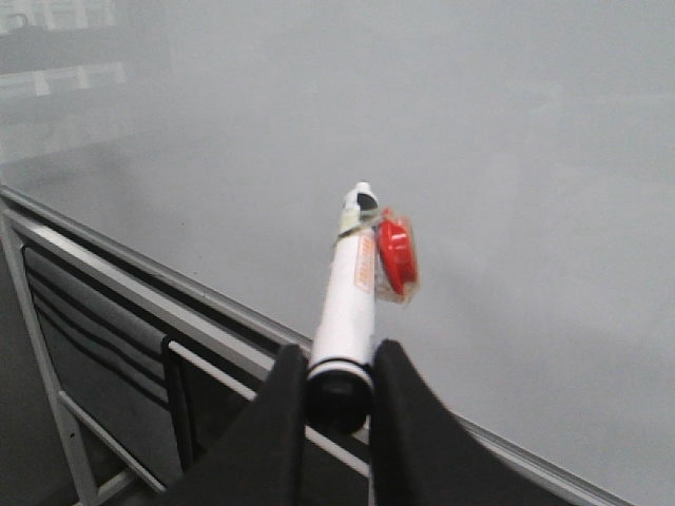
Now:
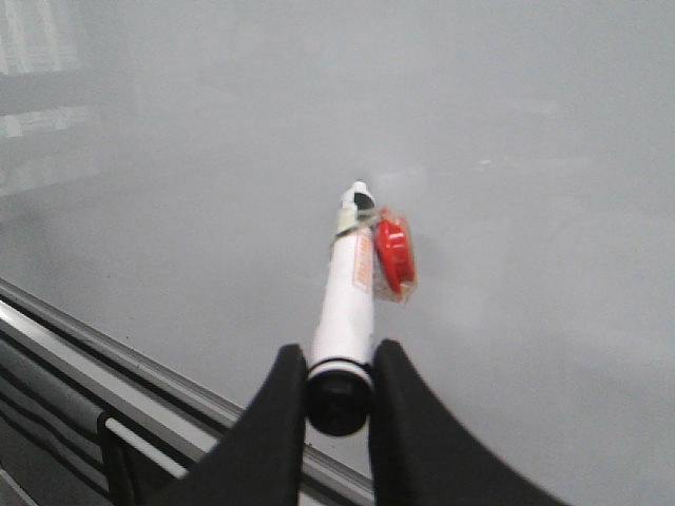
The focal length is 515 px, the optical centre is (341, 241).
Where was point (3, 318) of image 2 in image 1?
[79, 258]
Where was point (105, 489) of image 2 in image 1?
[165, 400]
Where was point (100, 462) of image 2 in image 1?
[162, 377]
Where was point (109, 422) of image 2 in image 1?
[171, 344]
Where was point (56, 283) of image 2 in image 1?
[132, 227]
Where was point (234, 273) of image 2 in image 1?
[292, 224]
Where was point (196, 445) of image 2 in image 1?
[250, 358]
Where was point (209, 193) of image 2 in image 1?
[275, 160]
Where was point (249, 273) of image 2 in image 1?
[304, 224]
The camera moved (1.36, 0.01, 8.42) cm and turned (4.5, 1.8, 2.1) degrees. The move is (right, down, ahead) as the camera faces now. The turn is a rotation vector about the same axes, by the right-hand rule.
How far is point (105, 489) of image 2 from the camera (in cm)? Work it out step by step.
Match in image 1: (165, 400)
Lens distortion: small
Corrected for the turn = (165, 400) rotated by (-4.5, -1.8, -2.1) degrees = (148, 455)
Disparity in x = 148 − 105 = 43 px
Pixels from centre = 148 − 341 = -193 px
Depth = (focal length × move right − pixels from centre × move ahead) / disparity = (515 × 1.36 − (-193) × 8.42) / 43 = (700.4 − (-1625.06)) / 43 = 2325.46 / 43 = 54.1 cm
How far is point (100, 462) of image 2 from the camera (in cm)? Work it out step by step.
Match in image 1: (162, 377)
Lens distortion: small
Corrected for the turn = (162, 377) rotated by (-4.5, -1.8, -2.1) degrees = (145, 430)
Disparity in x = 145 − 100 = 45 px
Pixels from centre = 145 − 341 = -196 px
Depth = (focal length × move right − pixels from centre × move ahead) / disparity = (515 × 1.36 − (-196) × 8.42) / 45 = (700.4 − (-1650.32)) / 45 = 2350.72 / 45 = 52.2 cm
